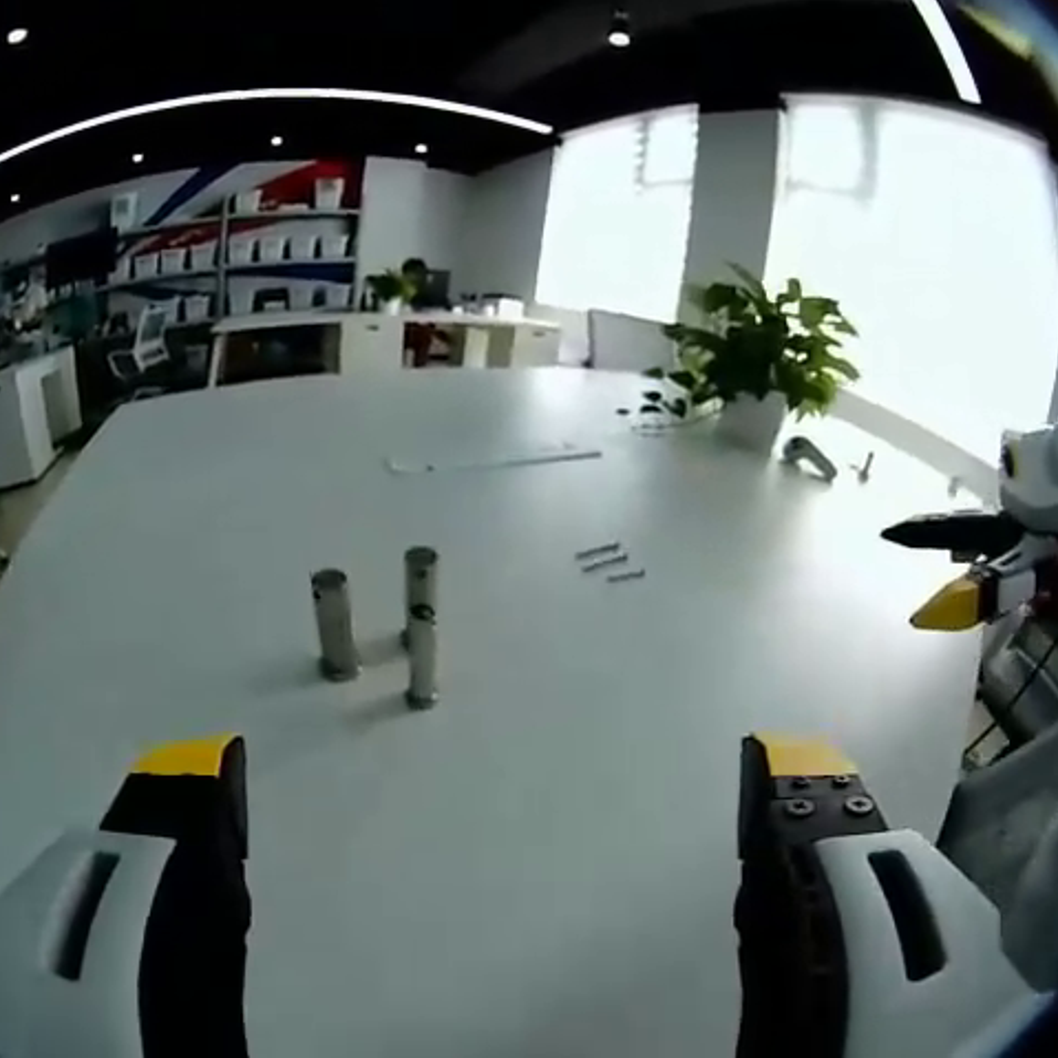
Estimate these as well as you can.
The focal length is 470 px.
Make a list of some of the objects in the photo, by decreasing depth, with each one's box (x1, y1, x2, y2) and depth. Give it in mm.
- white storage bin: [320, 234, 351, 258]; 3911 mm
- white storage bin: [289, 234, 320, 261]; 3769 mm
- white storage bin: [258, 234, 287, 263]; 3623 mm
- white storage bin: [314, 179, 345, 210]; 3602 mm
- white storage bin: [228, 239, 254, 265]; 3524 mm
- green potted plant: [367, 267, 415, 314]; 2772 mm
- white desk: [210, 311, 559, 384]; 2518 mm
- white office chair: [588, 309, 676, 373]; 1607 mm
- green potted plant: [645, 265, 859, 453]; 698 mm
- metal cylinder: [400, 546, 437, 649]; 252 mm
- metal cylinder: [406, 605, 437, 709]; 226 mm
- metal cylinder: [311, 570, 360, 683]; 223 mm

